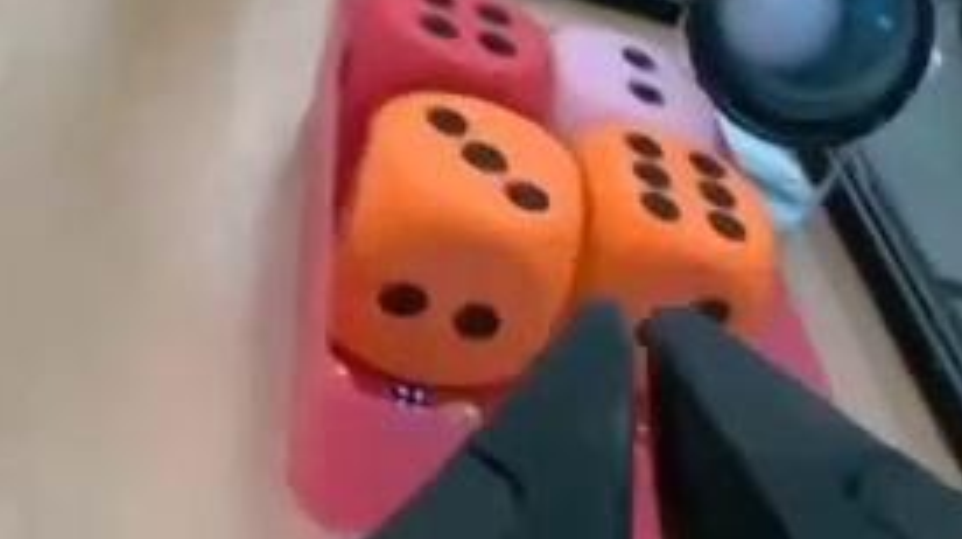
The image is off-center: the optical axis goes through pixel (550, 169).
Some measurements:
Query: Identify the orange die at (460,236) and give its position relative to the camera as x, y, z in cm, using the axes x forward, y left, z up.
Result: [36.6, 2.6, -2.4]
